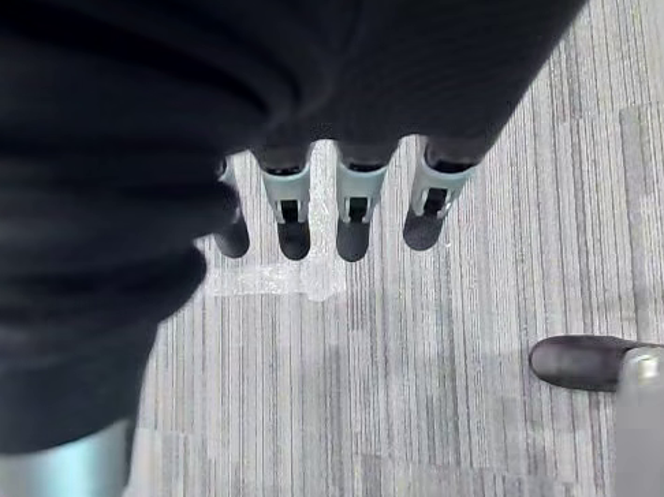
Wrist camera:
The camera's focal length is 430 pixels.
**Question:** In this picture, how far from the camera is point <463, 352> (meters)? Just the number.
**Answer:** 0.605

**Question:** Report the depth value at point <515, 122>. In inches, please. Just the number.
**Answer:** 25.4

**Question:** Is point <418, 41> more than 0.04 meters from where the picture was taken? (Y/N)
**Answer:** Y

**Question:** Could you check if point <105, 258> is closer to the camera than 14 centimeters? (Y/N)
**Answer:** Y

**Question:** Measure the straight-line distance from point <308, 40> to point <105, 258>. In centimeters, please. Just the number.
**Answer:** 4.3

